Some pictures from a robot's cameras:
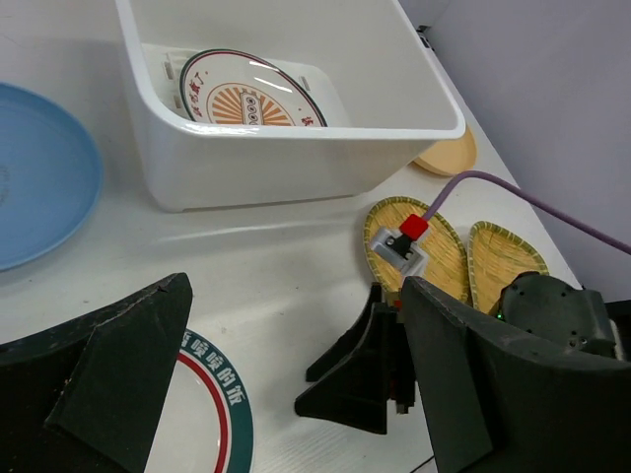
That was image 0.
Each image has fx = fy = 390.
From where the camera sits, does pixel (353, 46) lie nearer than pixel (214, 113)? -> No
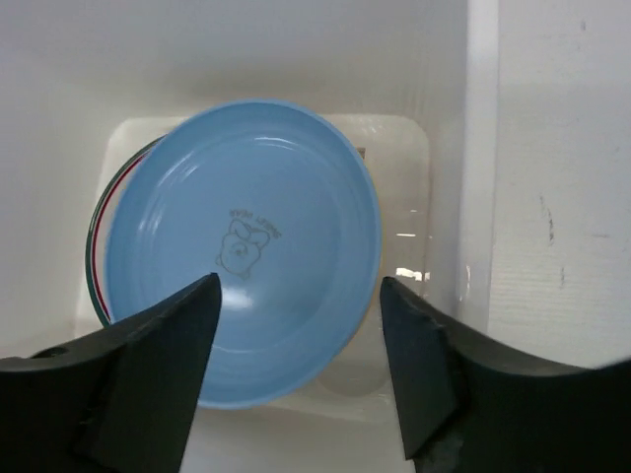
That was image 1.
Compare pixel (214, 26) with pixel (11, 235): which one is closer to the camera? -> Pixel (214, 26)
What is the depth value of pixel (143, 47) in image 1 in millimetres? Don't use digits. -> Two hundred sixty-seven millimetres
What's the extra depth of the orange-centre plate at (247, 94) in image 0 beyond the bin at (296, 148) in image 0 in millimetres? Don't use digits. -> One hundred sixty-four millimetres
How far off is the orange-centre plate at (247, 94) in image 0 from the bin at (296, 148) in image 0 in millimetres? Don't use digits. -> Two hundred seven millimetres
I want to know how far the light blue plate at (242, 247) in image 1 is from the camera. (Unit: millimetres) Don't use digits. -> Two hundred seventy-four millimetres
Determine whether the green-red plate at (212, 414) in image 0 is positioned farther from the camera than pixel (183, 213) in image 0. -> No
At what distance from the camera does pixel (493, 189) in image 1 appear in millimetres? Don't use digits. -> One hundred thirty-eight millimetres
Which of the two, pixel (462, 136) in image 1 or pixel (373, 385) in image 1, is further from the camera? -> Pixel (373, 385) in image 1
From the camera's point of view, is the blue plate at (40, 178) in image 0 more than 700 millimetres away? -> No
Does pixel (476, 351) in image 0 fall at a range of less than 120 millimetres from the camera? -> Yes
